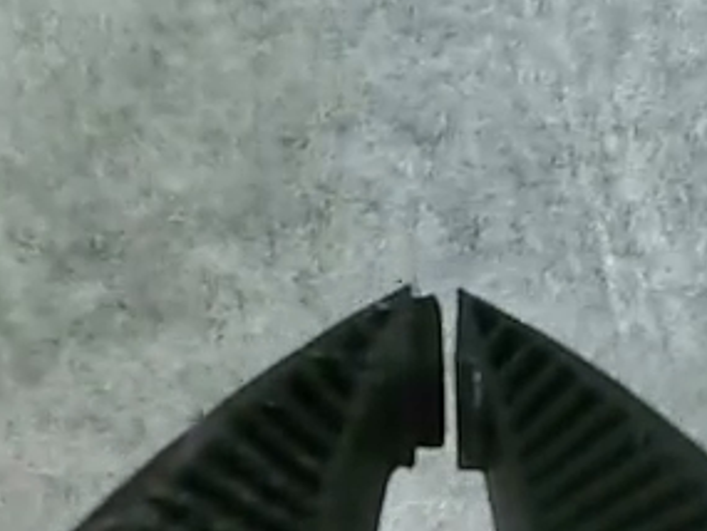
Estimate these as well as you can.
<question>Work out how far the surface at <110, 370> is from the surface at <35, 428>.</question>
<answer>roughly 22 mm</answer>
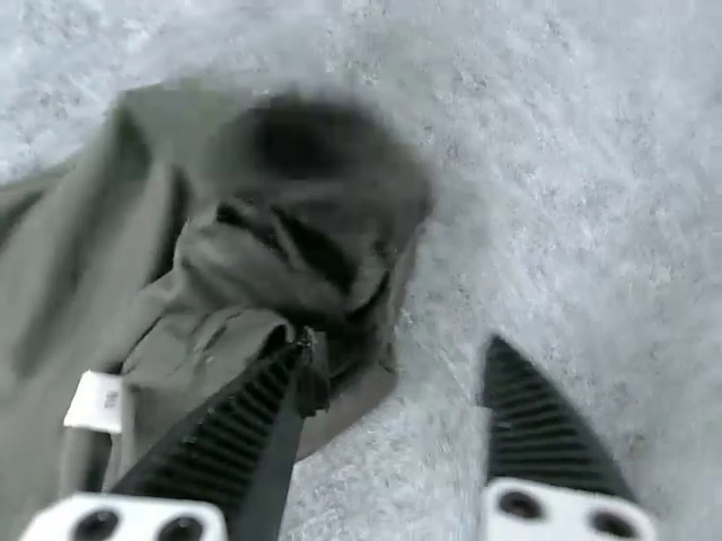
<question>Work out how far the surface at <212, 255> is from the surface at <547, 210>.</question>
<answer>roughly 133 mm</answer>
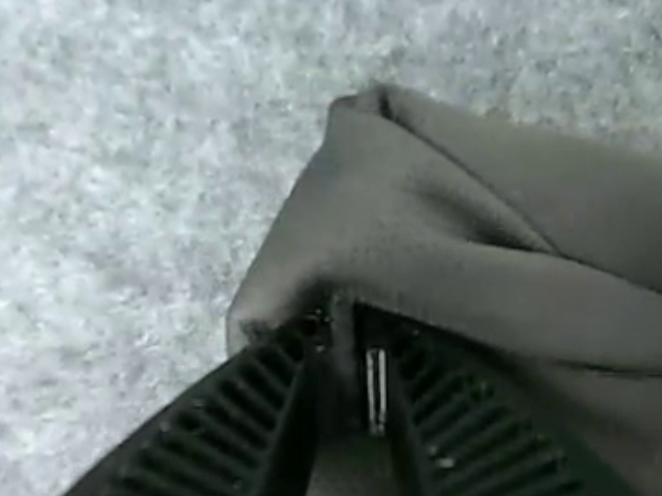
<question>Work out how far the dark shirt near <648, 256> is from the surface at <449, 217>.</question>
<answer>roughly 30 mm</answer>
